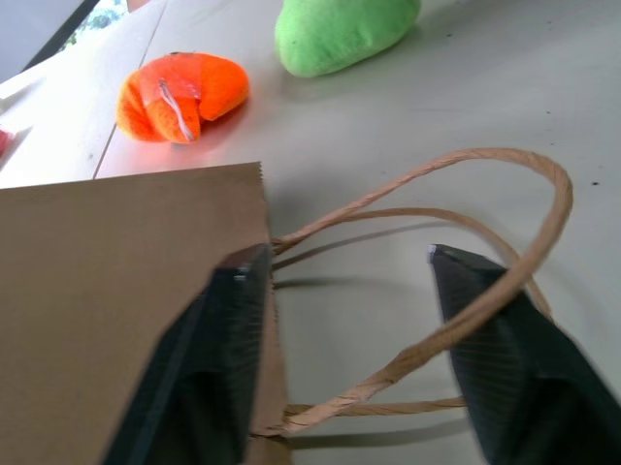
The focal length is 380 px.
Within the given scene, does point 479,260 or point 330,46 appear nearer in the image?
point 479,260

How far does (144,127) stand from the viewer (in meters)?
0.26

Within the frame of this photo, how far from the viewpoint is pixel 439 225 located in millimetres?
152

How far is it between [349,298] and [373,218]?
0.125 feet

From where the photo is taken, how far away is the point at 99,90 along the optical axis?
1.380 feet

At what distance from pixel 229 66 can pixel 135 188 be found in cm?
12.1

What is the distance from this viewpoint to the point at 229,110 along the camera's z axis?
28.0 cm

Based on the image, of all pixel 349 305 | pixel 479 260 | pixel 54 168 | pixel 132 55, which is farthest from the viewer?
pixel 132 55

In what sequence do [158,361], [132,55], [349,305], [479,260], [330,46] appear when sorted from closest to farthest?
1. [158,361]
2. [479,260]
3. [349,305]
4. [330,46]
5. [132,55]

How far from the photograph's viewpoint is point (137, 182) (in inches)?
7.77

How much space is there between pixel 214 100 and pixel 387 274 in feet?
0.57

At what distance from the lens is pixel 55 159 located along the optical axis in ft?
1.16

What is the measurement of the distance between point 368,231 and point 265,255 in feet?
0.24

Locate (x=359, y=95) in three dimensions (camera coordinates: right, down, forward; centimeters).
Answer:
(2.9, -8.4, 23.1)

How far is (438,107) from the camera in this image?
19.7 cm

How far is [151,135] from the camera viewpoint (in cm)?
26.1

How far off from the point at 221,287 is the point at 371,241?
0.10m

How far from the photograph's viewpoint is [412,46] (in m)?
0.24

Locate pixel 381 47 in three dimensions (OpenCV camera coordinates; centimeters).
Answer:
(4.3, -11.5, 23.3)

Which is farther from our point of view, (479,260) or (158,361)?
(479,260)

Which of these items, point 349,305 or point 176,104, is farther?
point 176,104

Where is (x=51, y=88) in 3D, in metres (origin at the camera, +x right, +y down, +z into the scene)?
(-0.339, -0.194, 0.500)

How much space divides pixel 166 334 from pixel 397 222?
0.369 feet
